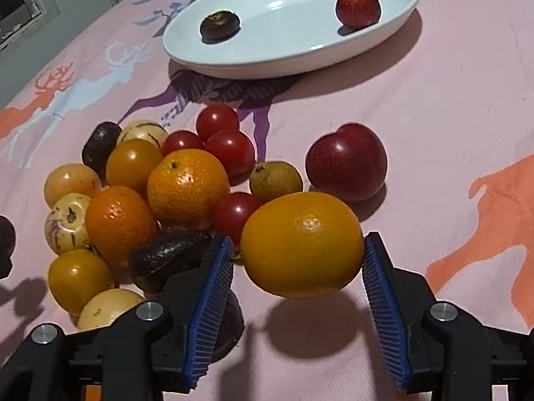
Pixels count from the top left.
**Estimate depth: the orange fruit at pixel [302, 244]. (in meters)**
Looks like 0.105 meters.

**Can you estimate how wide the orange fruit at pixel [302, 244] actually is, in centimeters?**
Looks like 4.0 centimeters.

